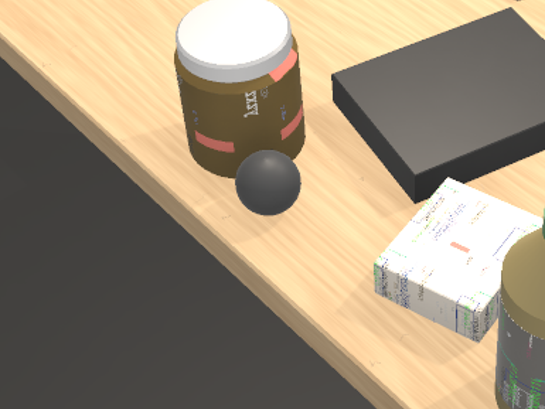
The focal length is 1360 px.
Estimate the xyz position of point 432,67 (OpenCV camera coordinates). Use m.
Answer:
(0.111, -0.096, 0.944)

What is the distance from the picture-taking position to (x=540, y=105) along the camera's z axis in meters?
0.908

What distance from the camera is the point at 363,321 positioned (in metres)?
0.827

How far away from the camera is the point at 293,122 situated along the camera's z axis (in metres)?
0.901

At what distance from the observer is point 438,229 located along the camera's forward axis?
0.834m

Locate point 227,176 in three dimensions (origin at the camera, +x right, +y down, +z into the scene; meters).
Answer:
(-0.030, -0.019, 0.914)

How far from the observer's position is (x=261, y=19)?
877 mm

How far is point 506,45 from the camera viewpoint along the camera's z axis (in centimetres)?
95.4

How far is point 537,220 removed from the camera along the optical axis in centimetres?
83.3

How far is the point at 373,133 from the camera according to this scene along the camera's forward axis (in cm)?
91.5
